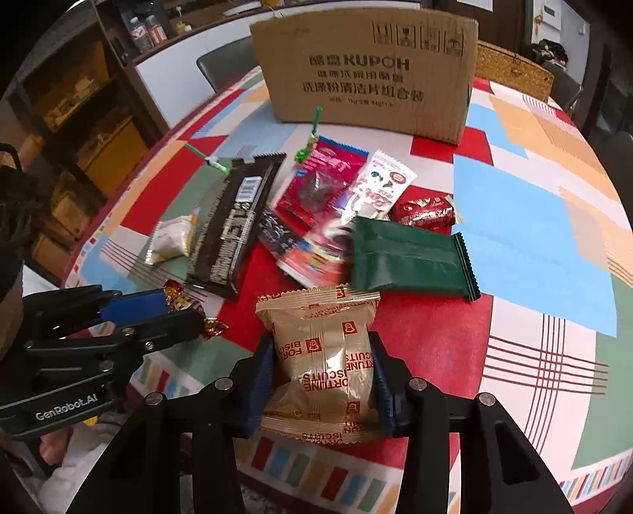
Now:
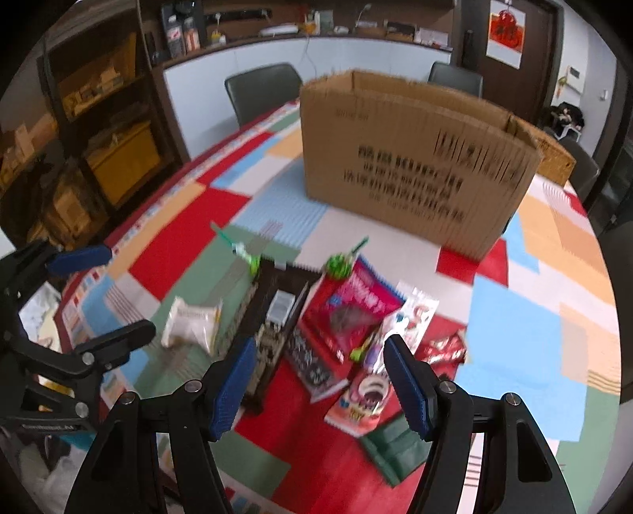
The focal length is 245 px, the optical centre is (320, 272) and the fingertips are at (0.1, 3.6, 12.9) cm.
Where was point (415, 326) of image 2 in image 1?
[390, 185]
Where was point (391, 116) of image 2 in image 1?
[327, 22]
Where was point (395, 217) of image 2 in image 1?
[361, 115]
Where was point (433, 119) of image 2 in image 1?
[363, 13]
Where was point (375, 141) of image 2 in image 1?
[321, 48]
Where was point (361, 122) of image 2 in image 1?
[304, 36]
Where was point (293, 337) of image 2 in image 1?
[264, 217]
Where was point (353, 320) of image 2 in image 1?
[322, 188]
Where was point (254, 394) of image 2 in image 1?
[226, 279]
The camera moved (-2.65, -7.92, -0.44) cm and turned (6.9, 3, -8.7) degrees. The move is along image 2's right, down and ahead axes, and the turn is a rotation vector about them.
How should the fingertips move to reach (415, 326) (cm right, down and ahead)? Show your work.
Match in image 1: (390, 185)
Lens distortion: too large to triangulate
Estimated depth ~ 18.0 cm
Right of the camera ~ 7.6 cm
Down from the camera ~ 4.3 cm
Offset = (right, down, depth) - fingertips = (7.6, 4.3, 18.0) - (0.1, 3.6, 12.9) = (7.5, 0.7, 5.1) cm
Would closing now pinch that exact spot? no
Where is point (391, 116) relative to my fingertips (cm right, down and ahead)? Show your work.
Match in image 1: (327, 22)
Lens distortion: too large to triangulate
Estimated depth ~ 16.9 cm
Right of the camera ~ 6.0 cm
Down from the camera ~ -13.1 cm
Offset = (right, down, depth) - fingertips = (6.0, -13.1, 16.9) - (0.1, 3.6, 12.9) = (5.9, -16.7, 4.0) cm
Would closing now pinch that exact spot? no
